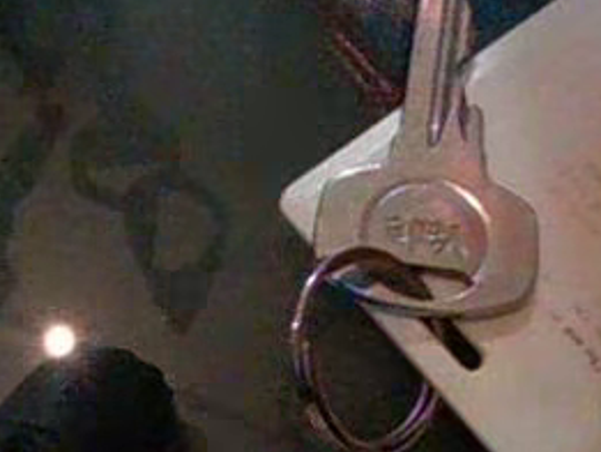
Please tell me the depth of point [424, 441] as seen from the camera. Reply in plain English.
Answer: The estimated depth of point [424, 441] from the camera is 4.3 inches.
Can you tell how far point [189, 257] is from the camera? Reply in plain English.
Answer: From the viewpoint of this photo, point [189, 257] is 4.7 inches away.
What's the depth of point [341, 111] in this frame? Reply in plain English.
Answer: Relative to the camera, point [341, 111] sits at a depth of 4.9 inches.
At what distance from the camera does point [337, 347] appear? Reply in plain English.
Answer: The depth of point [337, 347] is 4.5 inches.
